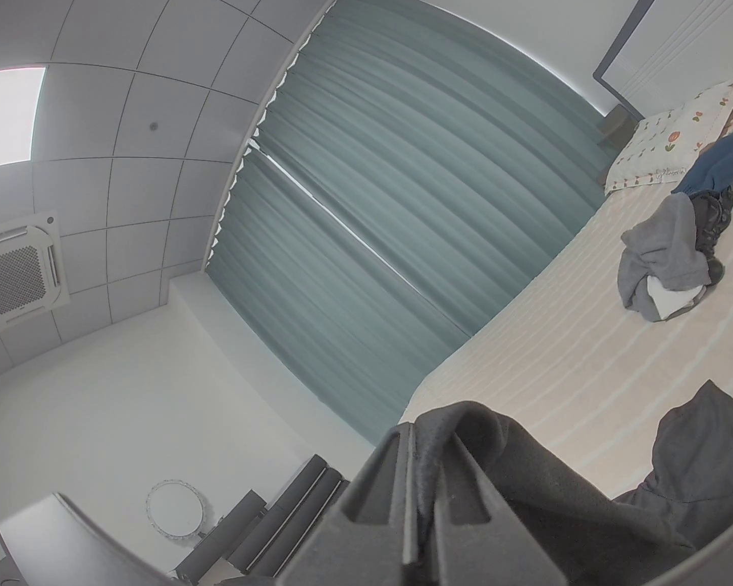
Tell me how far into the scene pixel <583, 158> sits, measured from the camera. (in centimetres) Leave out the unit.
111.0

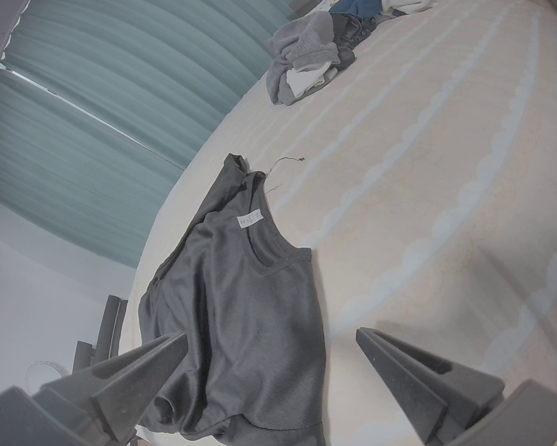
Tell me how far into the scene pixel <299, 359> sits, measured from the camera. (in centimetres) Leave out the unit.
11.0

